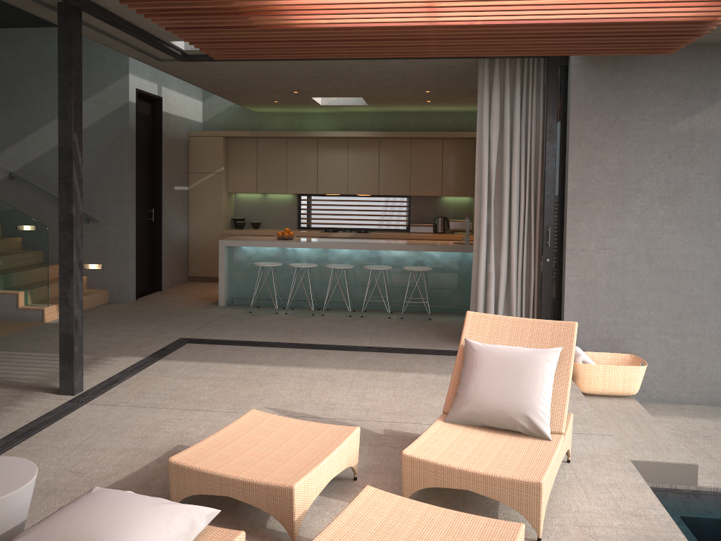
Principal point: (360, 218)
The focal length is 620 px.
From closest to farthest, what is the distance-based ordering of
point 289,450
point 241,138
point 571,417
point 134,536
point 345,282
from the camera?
point 134,536 → point 289,450 → point 571,417 → point 345,282 → point 241,138

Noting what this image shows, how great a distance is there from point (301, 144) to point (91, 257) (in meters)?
3.76

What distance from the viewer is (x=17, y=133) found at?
873 cm

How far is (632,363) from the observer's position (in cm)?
567

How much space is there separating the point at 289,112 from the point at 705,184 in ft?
23.0

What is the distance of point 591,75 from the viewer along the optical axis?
568cm

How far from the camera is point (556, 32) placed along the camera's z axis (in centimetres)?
460

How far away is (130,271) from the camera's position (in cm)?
864

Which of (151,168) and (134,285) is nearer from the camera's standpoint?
(134,285)

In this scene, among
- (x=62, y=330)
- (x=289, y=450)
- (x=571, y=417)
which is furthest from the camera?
(x=62, y=330)

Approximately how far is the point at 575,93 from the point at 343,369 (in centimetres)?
328

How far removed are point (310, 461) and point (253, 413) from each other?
2.34 feet

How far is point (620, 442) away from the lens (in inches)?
174

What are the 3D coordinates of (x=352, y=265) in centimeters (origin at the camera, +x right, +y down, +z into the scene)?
(-10, 62, 804)

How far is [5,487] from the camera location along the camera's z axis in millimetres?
2497

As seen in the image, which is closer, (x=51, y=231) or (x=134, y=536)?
(x=134, y=536)

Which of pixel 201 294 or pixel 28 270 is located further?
pixel 201 294

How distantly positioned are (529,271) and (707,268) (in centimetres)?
158

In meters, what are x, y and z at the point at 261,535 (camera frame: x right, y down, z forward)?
(-0.46, 1.47, 2.88)

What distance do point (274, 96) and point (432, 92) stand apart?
232 cm

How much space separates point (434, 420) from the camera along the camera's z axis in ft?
14.4

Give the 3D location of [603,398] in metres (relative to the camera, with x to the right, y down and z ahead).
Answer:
(2.11, 1.56, 5.39)

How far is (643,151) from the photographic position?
18.5 ft
